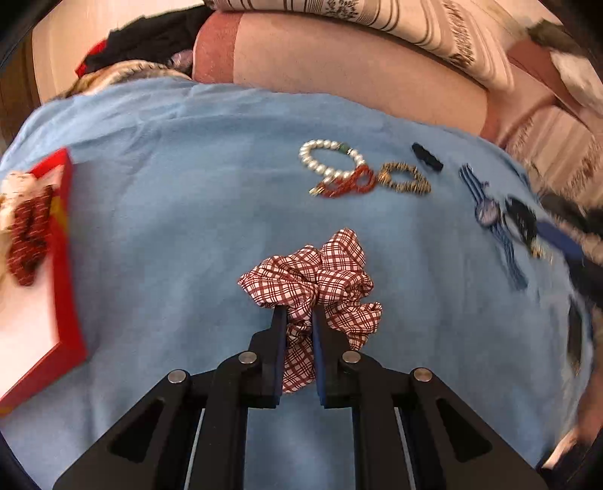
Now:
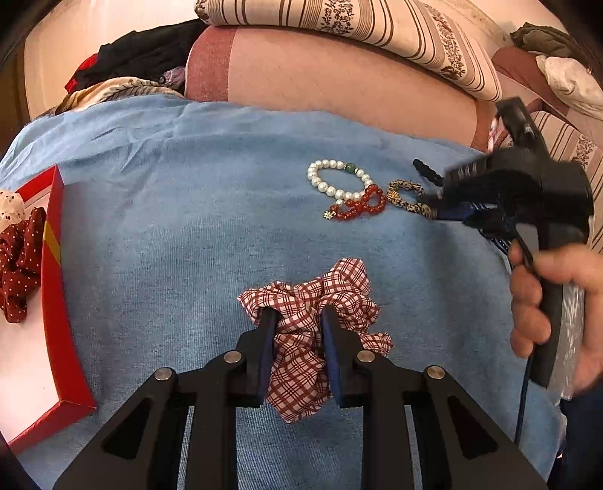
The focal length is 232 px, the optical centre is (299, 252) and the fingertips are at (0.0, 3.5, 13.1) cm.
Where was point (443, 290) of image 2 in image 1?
[432, 268]
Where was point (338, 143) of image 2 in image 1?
[337, 124]
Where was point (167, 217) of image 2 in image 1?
[166, 194]
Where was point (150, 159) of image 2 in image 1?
[153, 139]
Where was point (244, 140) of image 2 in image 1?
[243, 121]
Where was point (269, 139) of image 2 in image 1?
[268, 120]
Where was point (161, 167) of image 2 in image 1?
[163, 147]
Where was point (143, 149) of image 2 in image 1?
[147, 130]
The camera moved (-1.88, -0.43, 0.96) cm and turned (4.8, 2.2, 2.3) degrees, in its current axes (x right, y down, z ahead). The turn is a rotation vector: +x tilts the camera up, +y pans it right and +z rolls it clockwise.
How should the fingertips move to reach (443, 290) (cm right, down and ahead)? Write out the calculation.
Match in image 1: (432, 268)
Lens distortion: too large to triangulate
Depth by eye ≈ 16.5 cm
Right of the camera ≈ 11.9 cm
Down from the camera ≈ 3.2 cm
Offset = (right, down, depth) − fingertips = (11.9, 3.2, 16.5) − (0.0, 3.5, 13.1) = (11.9, -0.3, 3.4) cm
Between the fingers? no
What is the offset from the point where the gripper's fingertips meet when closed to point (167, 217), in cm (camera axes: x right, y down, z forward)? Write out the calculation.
Match in image 1: (166, 194)
Lens distortion: too large to triangulate
Depth by eye ≈ 15.8 cm
Right of the camera ≈ -10.3 cm
Down from the camera ≈ -2.7 cm
Offset = (right, down, depth) − fingertips = (-10.3, -2.7, 15.8) − (0.0, 3.5, 13.1) = (-10.3, -6.2, 2.7) cm
Between the fingers? no
